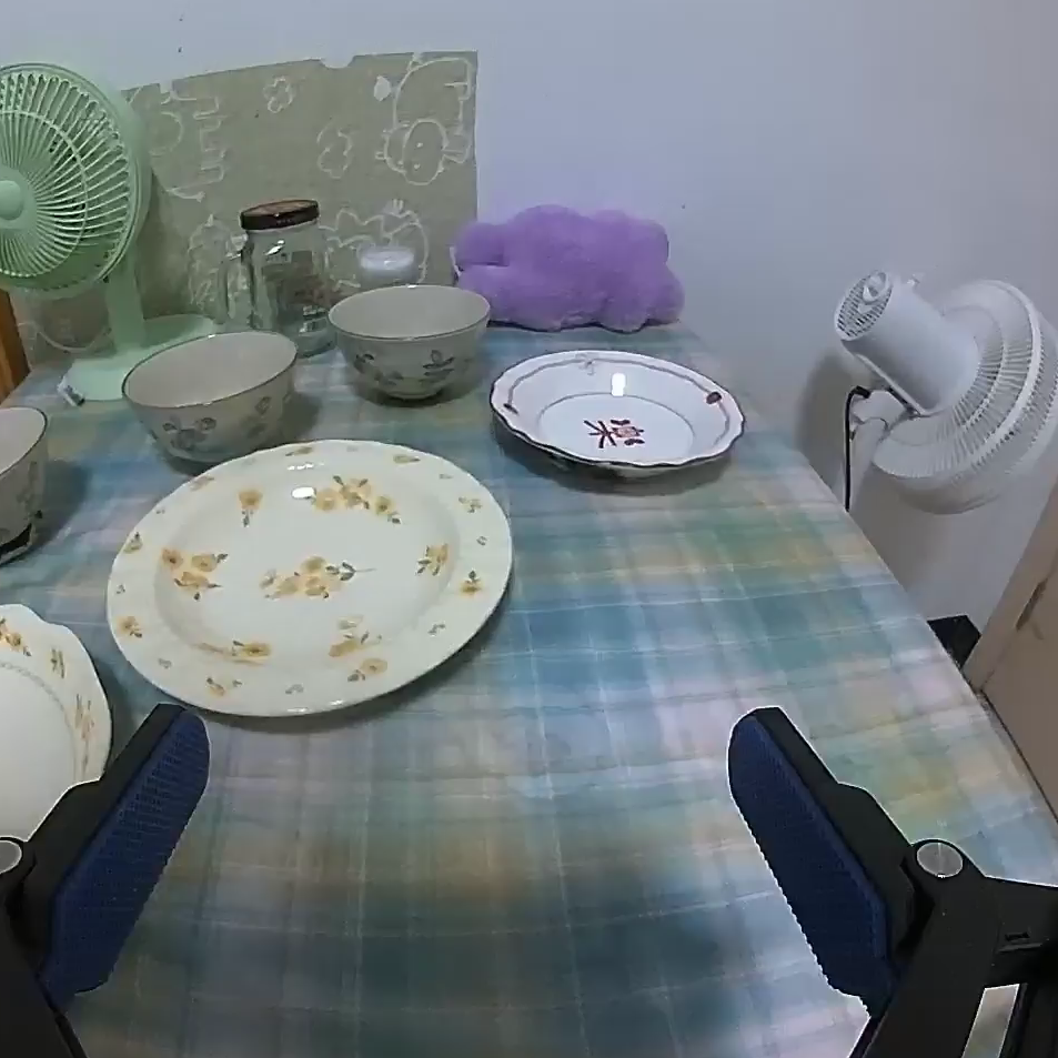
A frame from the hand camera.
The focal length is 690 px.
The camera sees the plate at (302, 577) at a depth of 36 centimeters.
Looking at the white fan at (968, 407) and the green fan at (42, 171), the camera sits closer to the green fan.
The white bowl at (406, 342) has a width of 10 centimeters.
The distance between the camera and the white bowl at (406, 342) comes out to 46 centimeters.
